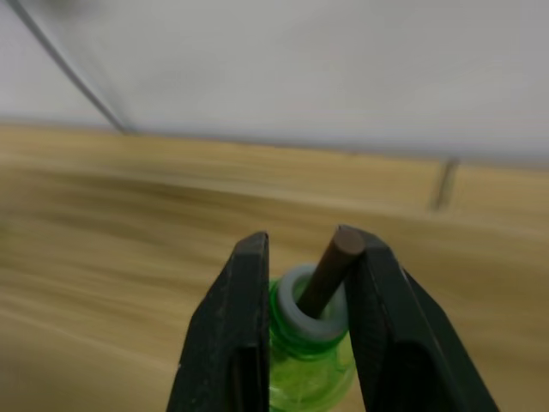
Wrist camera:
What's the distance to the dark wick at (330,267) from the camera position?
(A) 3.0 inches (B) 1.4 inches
A
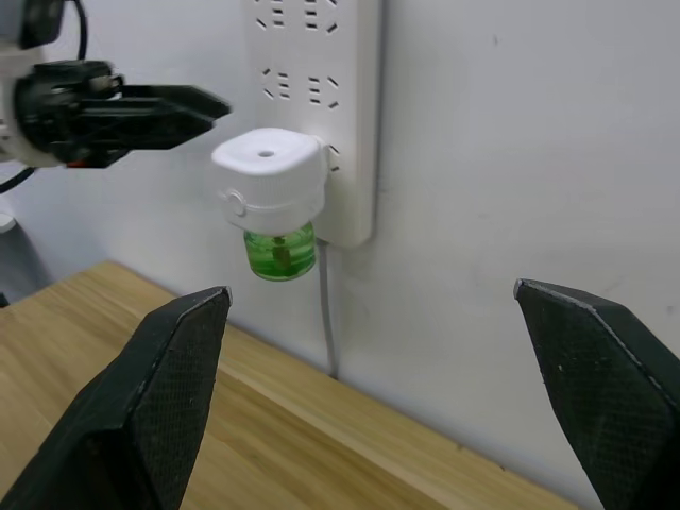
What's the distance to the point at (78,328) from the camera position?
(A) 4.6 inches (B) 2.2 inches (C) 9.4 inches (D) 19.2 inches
D
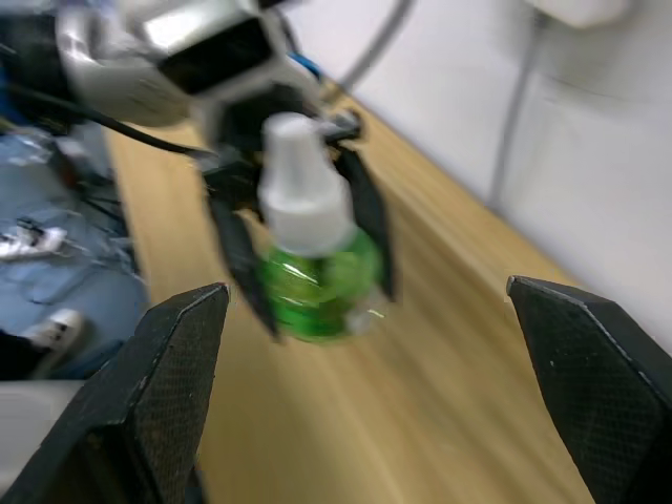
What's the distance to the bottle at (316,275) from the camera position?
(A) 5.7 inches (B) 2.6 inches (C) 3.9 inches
A
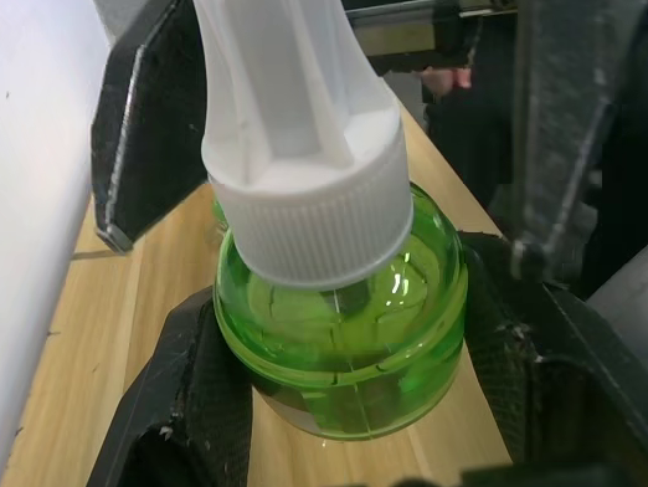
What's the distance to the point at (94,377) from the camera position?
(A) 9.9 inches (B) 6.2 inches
A
